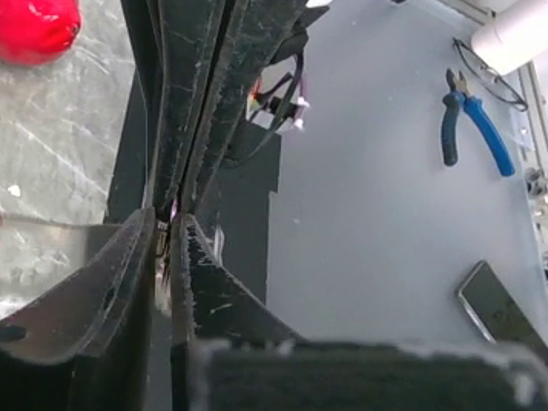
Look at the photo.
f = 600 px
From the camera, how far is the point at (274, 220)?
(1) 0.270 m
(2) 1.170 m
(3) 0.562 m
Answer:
3
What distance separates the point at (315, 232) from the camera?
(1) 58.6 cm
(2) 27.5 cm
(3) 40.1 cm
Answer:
1
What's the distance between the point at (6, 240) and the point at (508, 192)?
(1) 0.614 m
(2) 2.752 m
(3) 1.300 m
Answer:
1
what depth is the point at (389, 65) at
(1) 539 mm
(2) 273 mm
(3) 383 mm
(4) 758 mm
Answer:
4
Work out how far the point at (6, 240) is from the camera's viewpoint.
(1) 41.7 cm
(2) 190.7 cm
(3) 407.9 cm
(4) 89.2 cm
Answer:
1
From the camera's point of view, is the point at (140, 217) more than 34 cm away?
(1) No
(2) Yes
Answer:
1
